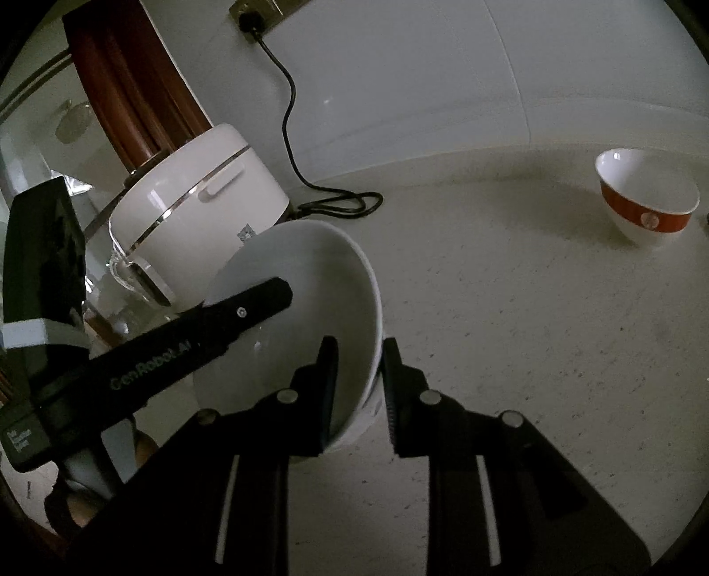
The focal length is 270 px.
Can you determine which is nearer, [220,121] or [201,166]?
[201,166]

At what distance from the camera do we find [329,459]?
147 mm

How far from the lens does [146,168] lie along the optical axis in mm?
280

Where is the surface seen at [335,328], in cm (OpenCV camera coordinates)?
(-1.0, 2.4, 13.9)

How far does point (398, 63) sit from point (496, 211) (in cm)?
20.4

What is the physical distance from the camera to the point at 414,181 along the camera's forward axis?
1.151 ft

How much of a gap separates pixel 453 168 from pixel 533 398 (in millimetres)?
281

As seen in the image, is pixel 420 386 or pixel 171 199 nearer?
pixel 420 386

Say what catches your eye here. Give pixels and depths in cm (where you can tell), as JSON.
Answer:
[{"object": "speckled counter", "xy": [509, 332], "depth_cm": 15.5}, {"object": "orange band", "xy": [630, 210]}, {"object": "wall socket", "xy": [266, 10]}]

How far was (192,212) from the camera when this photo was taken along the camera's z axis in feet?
0.915

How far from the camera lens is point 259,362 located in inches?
5.85

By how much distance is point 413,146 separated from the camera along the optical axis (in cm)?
32.0

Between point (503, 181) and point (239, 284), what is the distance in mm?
298

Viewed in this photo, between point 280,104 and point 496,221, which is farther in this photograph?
point 280,104

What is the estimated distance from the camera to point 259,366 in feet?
0.485

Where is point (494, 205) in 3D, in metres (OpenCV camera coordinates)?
(0.145, -0.080, 0.252)

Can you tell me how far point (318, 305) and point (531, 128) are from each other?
11.38 inches

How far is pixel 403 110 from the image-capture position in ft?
0.942
